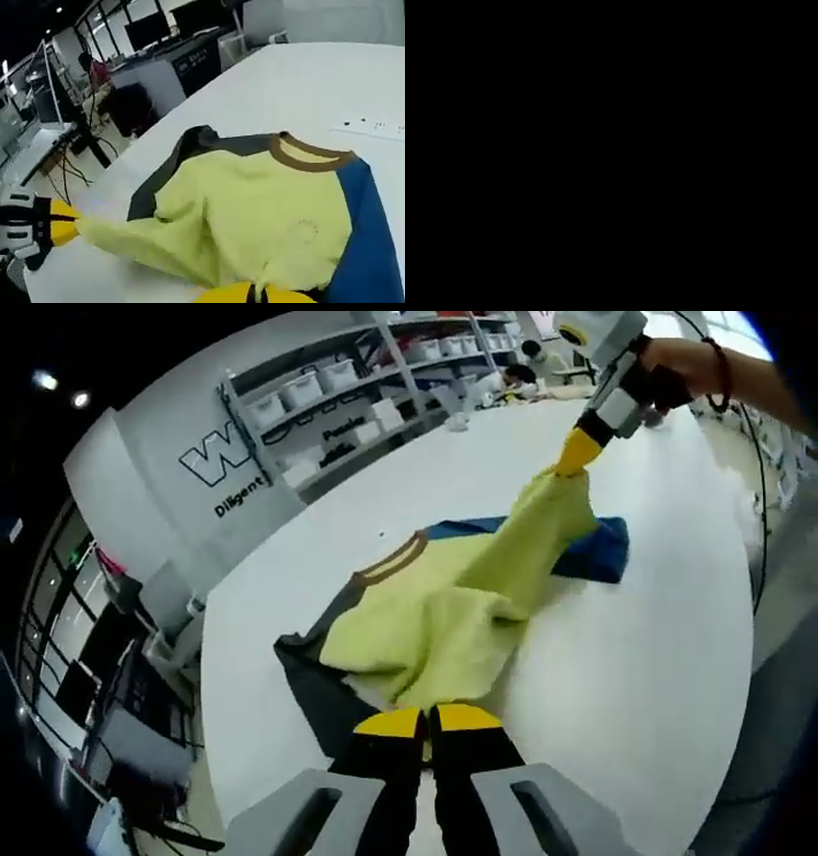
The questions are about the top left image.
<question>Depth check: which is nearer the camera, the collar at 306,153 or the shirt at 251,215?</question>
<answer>the shirt</answer>
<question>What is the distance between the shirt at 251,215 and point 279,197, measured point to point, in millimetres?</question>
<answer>about 47 mm</answer>
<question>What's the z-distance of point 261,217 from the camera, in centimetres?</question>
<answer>about 27.3 cm</answer>
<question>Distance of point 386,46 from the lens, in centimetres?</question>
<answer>about 62.7 cm</answer>
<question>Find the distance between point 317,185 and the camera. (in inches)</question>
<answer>about 11.2 in</answer>
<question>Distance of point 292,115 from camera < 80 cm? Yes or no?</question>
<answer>yes</answer>
